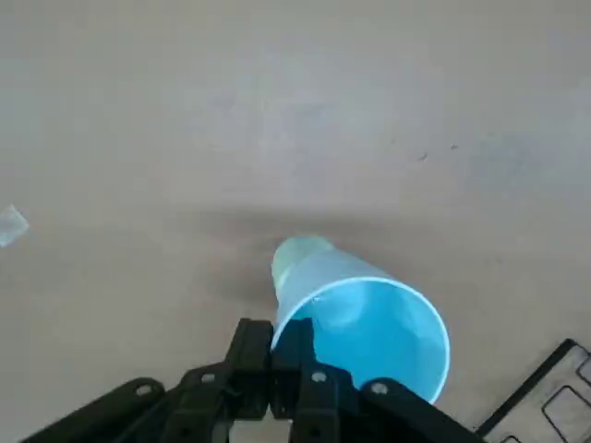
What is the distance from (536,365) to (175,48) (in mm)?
532

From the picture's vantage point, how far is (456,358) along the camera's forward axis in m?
0.414

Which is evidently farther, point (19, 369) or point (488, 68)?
point (19, 369)

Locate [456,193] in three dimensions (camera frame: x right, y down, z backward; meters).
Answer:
(0.170, -0.034, -0.382)

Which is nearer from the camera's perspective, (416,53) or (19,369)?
(416,53)

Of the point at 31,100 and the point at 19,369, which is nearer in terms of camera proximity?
the point at 31,100

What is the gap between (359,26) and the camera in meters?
0.353

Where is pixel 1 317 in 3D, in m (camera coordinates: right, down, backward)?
(-0.339, 0.106, -0.404)

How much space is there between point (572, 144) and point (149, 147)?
1.463 ft

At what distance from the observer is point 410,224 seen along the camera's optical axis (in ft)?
1.271

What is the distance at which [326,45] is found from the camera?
1.169ft

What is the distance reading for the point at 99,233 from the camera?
0.387m

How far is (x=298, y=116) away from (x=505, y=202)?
0.241 m

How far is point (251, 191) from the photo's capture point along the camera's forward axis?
38.0 cm

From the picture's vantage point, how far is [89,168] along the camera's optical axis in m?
0.376

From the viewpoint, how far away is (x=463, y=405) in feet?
1.391

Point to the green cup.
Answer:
(297, 252)

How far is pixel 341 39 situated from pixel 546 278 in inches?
13.53
